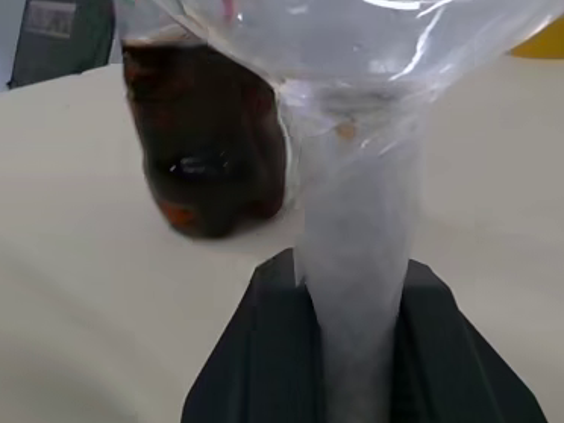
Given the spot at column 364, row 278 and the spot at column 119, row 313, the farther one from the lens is the spot at column 119, row 313.
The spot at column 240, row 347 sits 0.069 metres from the camera.
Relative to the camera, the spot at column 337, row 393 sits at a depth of 0.073 metres.
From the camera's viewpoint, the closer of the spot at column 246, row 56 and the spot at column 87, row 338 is the spot at column 246, row 56.
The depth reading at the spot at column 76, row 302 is 0.221 metres.
